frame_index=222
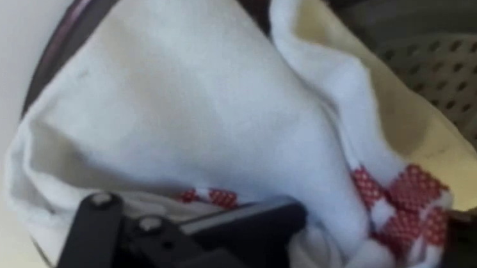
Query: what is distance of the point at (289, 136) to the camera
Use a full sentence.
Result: The estimated depth of the point at (289, 136) from the camera is 13.5 centimetres.
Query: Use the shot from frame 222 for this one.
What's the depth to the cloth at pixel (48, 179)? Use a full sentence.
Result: From the look of it, the cloth at pixel (48, 179) is 13.3 centimetres from the camera.
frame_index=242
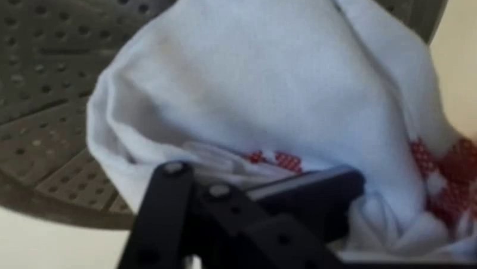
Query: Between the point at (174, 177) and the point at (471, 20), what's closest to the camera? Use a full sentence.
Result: In this photo, of the point at (174, 177) and the point at (471, 20), the one closer to the camera is the point at (174, 177).
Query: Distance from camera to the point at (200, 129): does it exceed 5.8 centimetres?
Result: Yes.
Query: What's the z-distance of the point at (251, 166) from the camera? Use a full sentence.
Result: From the viewpoint of this photo, the point at (251, 166) is 14.1 centimetres away.
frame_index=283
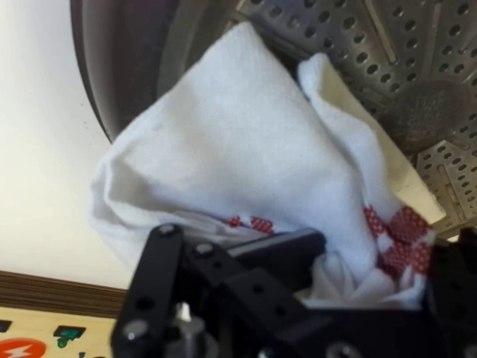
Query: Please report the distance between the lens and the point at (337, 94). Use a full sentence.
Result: The point at (337, 94) lies at roughly 13.9 centimetres from the camera.
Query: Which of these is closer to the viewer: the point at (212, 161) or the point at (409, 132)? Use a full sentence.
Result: In the depth comparison of the point at (212, 161) and the point at (409, 132), the closer one is the point at (212, 161).
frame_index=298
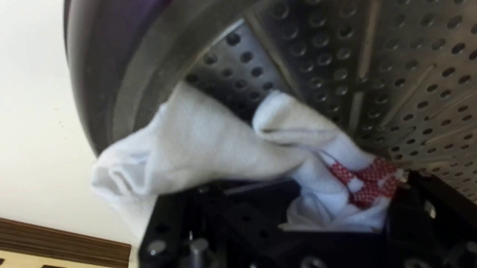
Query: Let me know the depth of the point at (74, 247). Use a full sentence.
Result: From where the picture was taken, the point at (74, 247) is about 27.9 centimetres away.
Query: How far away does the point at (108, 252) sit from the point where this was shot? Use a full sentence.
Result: Relative to the camera, the point at (108, 252) sits at a depth of 29.9 centimetres.
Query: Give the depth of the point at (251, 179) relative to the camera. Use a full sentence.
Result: The depth at the point at (251, 179) is 12.5 centimetres.
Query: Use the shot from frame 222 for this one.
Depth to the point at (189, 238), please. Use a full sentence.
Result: The z-distance from the camera to the point at (189, 238) is 10.9 centimetres.
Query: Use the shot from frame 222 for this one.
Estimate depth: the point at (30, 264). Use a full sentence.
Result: The point at (30, 264) is at a depth of 23.5 centimetres.
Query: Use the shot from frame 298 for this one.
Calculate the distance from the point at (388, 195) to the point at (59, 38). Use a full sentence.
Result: Between the point at (388, 195) and the point at (59, 38), the distance is 17.3 centimetres.
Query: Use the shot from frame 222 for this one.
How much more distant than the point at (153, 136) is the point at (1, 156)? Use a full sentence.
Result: Depth-wise, the point at (1, 156) exceeds the point at (153, 136) by 5.9 centimetres.
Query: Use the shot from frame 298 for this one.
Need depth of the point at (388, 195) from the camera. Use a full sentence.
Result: The z-distance from the camera to the point at (388, 195) is 11.3 centimetres.
